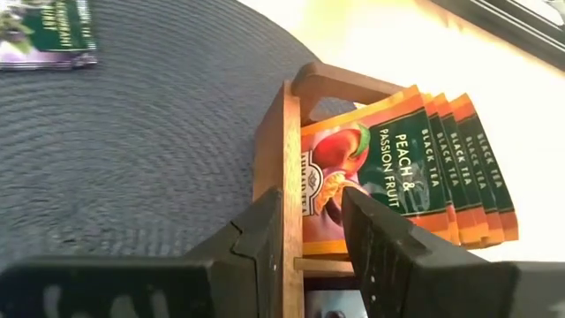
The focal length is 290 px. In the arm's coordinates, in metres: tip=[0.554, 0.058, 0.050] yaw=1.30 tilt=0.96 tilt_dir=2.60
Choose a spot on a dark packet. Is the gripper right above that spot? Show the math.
Dark packet: at (46, 31)
Spot straight below the gripper: (307, 208)
Error right in the image ≈ -0.131 m
Error up in the image ≈ 0.094 m
Image right, in the arm's axes = (cos(yaw), sin(yaw)) = (cos(1.30), sin(1.30)) = (0.267, 0.964)
Image up, in the arm's axes = (-sin(yaw), cos(yaw)) = (-0.964, 0.267)
Move = error right × image right + error up × image up = -0.131 × (0.267, 0.964) + 0.094 × (-0.964, 0.267) = (-0.126, -0.101) m
Target = tip + move = (0.554, 0.058) + (-0.126, -0.101) = (0.428, -0.043) m
Length of the move = √((-0.126)² + (-0.101)²) = 0.161 m
Lined up (within 0.02 m)? 0.161 ≥ 0.02, so no
